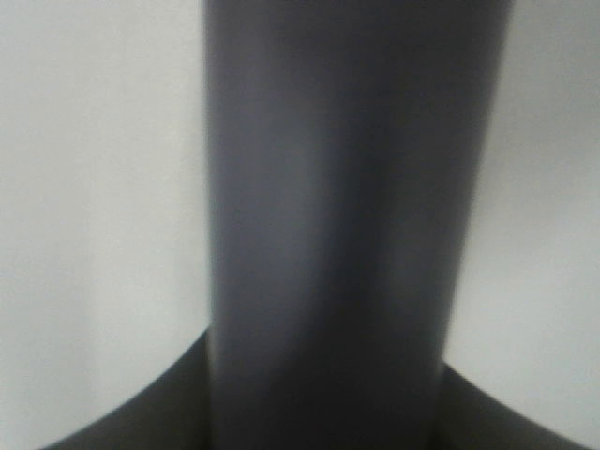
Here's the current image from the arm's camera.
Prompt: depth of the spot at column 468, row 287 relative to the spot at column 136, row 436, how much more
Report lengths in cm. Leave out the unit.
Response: 10.2

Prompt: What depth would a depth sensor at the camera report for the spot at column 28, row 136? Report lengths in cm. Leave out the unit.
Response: 15.2

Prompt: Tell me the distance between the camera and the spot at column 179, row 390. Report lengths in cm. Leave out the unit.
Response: 7.4

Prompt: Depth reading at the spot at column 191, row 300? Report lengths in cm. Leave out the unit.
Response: 17.5

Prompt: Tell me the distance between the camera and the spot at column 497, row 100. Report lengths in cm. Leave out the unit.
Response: 13.5

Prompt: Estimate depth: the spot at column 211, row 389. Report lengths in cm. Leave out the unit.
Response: 7.5

